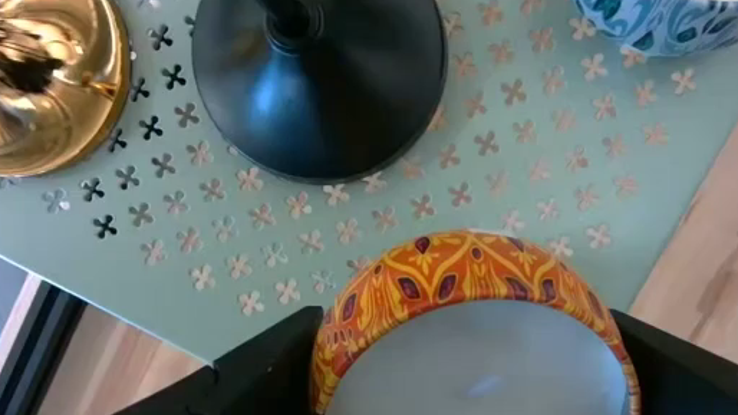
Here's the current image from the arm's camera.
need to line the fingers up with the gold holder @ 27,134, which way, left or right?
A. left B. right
A
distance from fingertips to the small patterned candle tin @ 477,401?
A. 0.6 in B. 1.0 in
B
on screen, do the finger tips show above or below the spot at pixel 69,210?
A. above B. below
B
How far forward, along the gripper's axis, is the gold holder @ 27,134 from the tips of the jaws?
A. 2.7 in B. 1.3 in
B
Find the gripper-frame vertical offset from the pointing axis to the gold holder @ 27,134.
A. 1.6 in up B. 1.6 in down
A
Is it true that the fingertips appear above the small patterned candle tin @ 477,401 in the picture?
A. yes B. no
A
